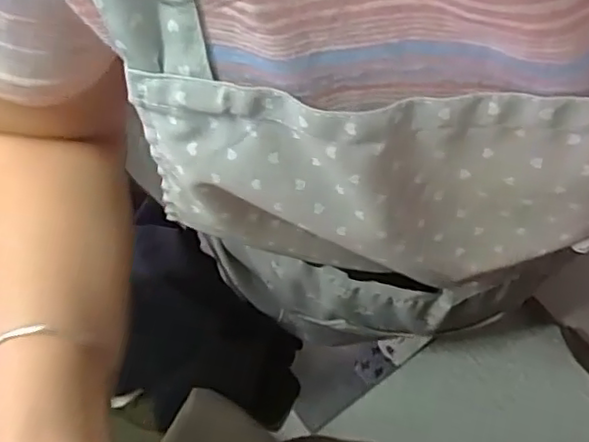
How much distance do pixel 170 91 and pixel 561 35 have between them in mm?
130

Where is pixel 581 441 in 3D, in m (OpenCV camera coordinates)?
(0.246, 0.189, 0.559)

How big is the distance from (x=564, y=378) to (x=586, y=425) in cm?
4.2

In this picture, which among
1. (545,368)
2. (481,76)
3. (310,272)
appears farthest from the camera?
(545,368)

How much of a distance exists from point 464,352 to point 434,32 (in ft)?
1.389

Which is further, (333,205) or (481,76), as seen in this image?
(333,205)

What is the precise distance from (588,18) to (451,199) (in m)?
0.089

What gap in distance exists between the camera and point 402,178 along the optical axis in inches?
9.58

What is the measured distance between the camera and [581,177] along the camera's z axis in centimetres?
22.5

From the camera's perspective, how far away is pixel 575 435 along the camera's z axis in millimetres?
560

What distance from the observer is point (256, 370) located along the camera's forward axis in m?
0.533

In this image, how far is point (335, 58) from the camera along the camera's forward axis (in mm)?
219

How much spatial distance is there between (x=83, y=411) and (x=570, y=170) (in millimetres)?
197

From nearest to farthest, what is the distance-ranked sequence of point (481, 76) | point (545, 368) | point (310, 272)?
point (481, 76), point (310, 272), point (545, 368)

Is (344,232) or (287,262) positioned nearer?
(344,232)

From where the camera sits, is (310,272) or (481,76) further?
(310,272)

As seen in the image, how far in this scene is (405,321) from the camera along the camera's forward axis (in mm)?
457

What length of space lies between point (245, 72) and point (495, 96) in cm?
8.4

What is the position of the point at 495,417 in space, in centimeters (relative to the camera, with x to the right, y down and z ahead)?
(17.5, 17.1, 56.5)

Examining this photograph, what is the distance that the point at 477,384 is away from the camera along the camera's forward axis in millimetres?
572

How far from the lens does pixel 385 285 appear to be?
1.384 feet

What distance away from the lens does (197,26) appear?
8.54 inches

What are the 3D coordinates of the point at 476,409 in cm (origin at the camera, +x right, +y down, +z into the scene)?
(15.9, 16.5, 56.6)
